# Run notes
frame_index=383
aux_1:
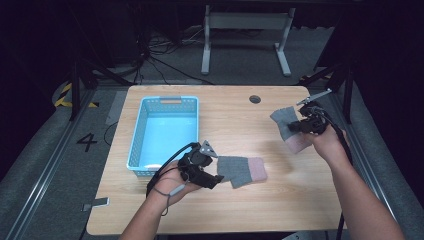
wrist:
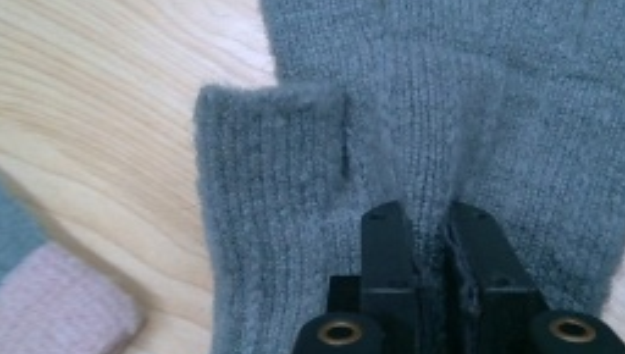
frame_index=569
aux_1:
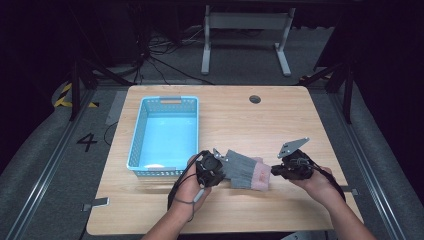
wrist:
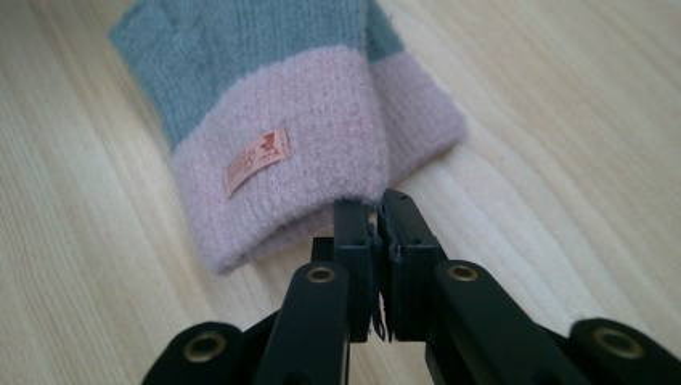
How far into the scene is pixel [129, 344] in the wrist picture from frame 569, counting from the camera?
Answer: 144 millimeters
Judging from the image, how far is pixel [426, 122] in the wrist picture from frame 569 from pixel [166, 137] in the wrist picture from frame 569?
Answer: 116 millimeters
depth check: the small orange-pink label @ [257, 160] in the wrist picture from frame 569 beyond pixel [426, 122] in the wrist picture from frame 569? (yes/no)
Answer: No
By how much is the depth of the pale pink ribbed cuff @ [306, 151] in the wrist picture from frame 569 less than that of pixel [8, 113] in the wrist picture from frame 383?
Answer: 149 millimeters
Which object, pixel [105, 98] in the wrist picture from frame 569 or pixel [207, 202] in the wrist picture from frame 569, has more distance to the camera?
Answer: Pixel [105, 98] in the wrist picture from frame 569
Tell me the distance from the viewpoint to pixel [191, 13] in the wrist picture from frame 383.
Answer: 265 millimeters
